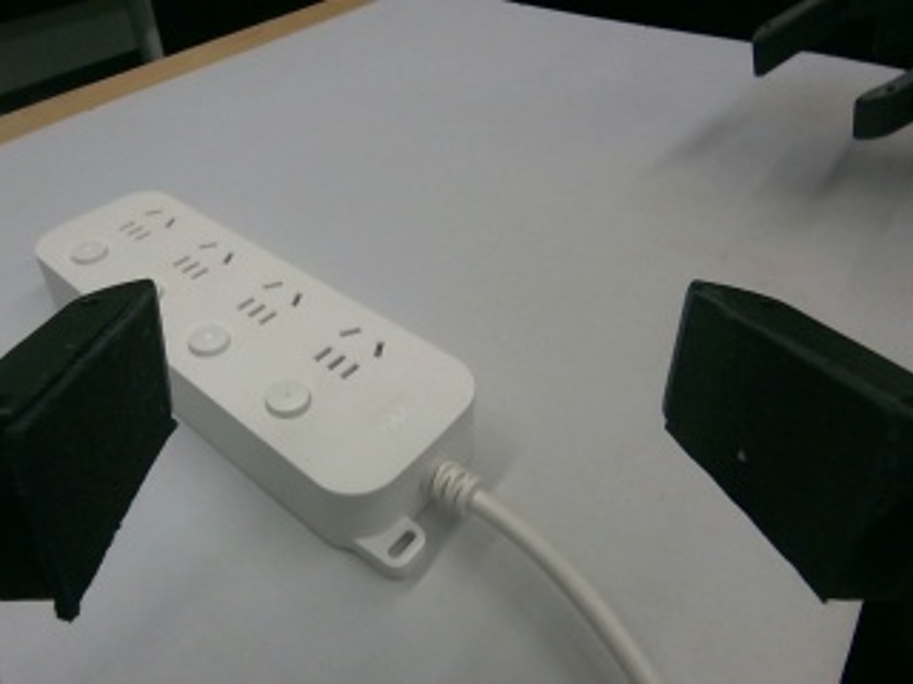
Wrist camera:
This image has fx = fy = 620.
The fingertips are 103mm off the tabletop.
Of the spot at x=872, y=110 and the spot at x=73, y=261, the spot at x=872, y=110 is higher.
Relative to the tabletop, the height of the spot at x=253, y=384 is 31mm.
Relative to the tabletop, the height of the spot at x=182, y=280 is 32mm.
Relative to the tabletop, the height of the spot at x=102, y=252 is 34mm.
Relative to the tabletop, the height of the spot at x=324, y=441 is 31mm.
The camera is 181mm above the tabletop.
